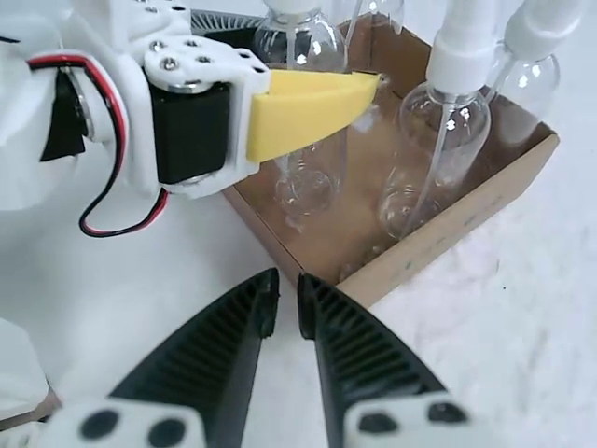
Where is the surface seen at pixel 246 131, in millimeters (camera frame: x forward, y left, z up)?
(129, 14, 27)

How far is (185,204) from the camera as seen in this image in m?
0.297

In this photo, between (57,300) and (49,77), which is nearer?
(49,77)

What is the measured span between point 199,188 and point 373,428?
0.092m

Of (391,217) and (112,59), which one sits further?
(391,217)

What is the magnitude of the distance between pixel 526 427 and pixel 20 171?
23.7 cm

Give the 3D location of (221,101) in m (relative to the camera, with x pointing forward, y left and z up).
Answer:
(0.120, 0.020, 0.033)

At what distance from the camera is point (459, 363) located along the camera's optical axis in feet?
0.738

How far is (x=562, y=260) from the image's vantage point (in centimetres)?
25.0

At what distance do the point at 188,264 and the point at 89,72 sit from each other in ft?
0.581

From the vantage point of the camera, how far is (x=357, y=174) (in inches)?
11.62

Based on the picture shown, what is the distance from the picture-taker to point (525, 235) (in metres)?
0.260

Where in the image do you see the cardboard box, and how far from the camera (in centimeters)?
(438,245), 24.5 centimeters

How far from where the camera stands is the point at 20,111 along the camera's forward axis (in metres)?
0.103

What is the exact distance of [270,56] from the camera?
0.171 m

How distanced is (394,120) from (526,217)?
0.382 ft

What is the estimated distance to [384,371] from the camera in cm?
9.1

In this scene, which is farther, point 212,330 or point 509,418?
point 509,418
